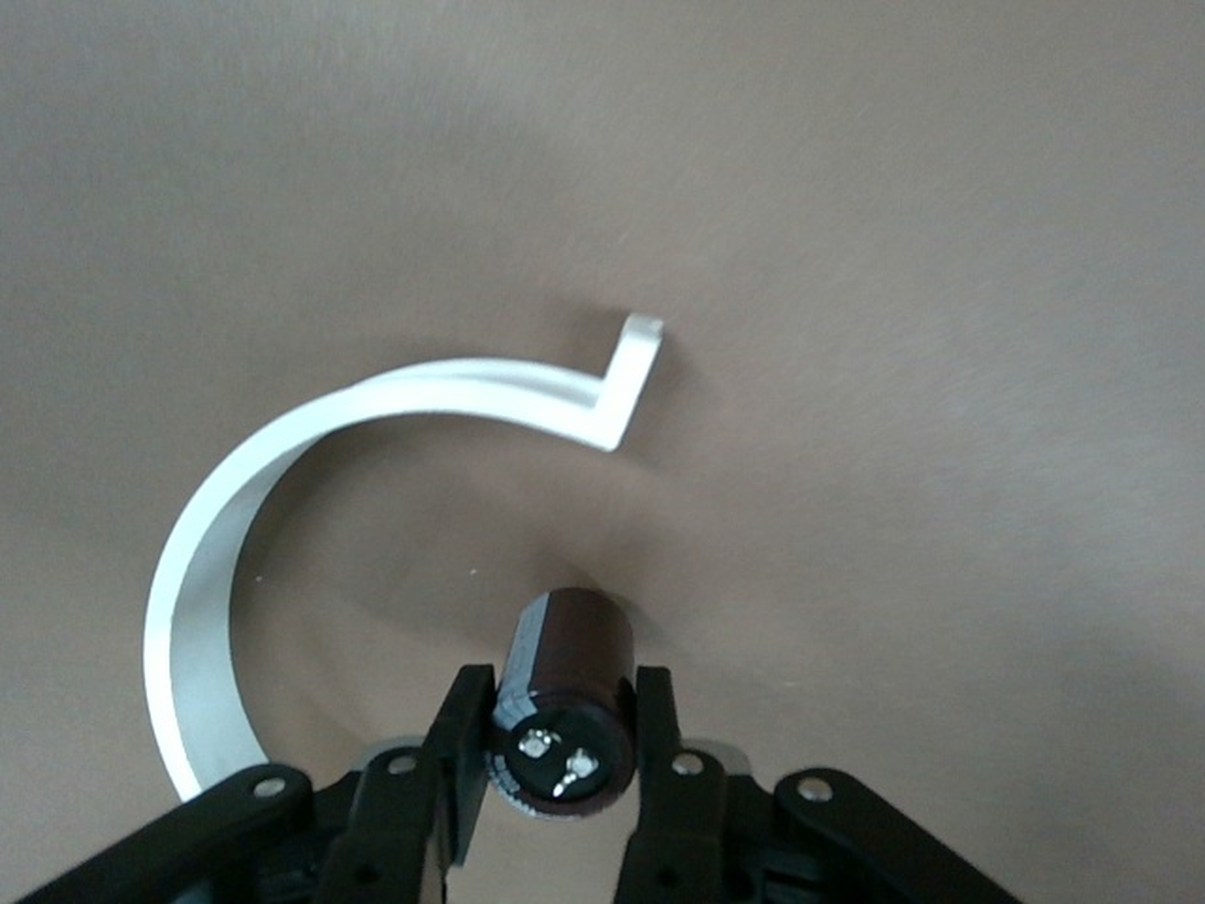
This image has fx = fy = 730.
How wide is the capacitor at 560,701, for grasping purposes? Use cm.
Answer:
Around 2.6 cm across.
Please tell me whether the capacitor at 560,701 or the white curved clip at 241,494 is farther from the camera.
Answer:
The white curved clip, I'd say.
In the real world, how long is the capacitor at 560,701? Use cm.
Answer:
4.9 cm end to end.
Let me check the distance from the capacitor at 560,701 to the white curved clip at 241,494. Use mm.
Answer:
87 mm or so.
